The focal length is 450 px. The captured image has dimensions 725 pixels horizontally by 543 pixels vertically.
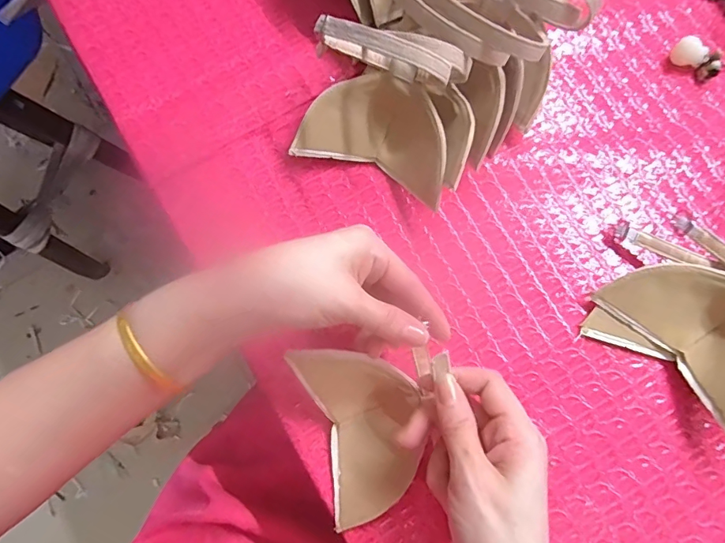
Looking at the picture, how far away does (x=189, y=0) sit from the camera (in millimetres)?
387

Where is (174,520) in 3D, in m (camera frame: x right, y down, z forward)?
(-0.163, 0.217, 0.387)

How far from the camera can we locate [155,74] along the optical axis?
0.370 meters

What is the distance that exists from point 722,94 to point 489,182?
201mm

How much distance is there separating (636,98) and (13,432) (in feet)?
1.513

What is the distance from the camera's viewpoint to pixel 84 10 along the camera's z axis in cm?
38.6

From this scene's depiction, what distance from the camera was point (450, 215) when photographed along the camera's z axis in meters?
0.332

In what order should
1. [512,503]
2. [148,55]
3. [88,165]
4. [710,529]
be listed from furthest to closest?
[88,165] → [148,55] → [710,529] → [512,503]

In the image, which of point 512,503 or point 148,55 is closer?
point 512,503

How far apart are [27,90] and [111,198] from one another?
479 mm

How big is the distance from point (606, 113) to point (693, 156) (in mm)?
71

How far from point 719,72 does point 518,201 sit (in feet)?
0.618

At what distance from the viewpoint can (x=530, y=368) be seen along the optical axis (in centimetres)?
30.2

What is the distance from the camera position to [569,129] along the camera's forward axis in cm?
34.5

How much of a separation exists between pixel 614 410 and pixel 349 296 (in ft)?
0.666

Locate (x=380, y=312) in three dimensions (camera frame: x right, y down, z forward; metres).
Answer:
(0.010, 0.022, 0.236)

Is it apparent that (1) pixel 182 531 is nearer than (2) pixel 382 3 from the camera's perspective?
No

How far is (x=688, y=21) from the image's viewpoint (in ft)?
1.190

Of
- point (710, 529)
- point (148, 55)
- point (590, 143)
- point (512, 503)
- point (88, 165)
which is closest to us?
point (512, 503)

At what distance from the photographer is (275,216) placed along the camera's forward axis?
33.9 cm

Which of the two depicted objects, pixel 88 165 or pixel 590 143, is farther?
pixel 88 165

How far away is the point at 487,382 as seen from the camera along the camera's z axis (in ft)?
0.788

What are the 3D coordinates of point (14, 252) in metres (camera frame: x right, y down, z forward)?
(-0.933, -0.049, 1.212)
